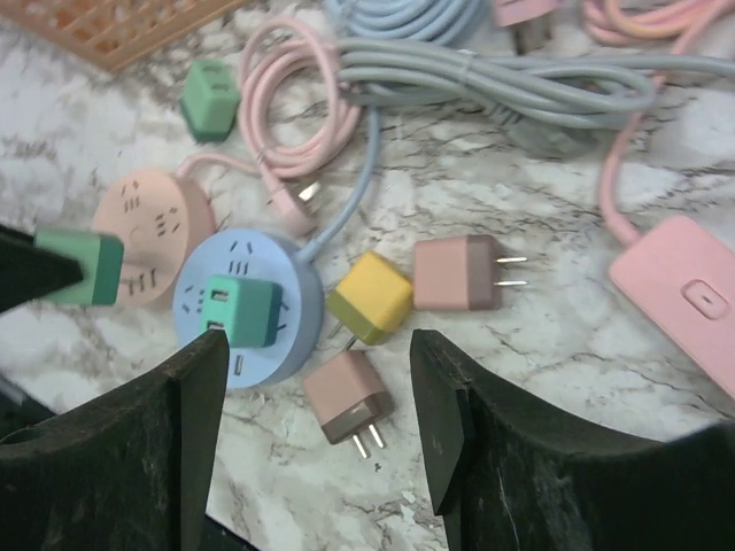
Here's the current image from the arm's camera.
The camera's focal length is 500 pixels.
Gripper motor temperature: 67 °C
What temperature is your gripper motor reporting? 67 °C
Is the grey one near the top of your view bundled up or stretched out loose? bundled up
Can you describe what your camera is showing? Dark gripper fingers are over a marble-patterned surface scattered with small cube-shaped plugs, coiled cords, and round and rectangular pastel-coloured units.
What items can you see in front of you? cube plugs, coiled cords, round pink and blue units, pink rectangular unit, tan perforated container
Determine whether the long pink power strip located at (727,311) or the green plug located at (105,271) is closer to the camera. The long pink power strip
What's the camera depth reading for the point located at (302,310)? Roughly 12.1 inches
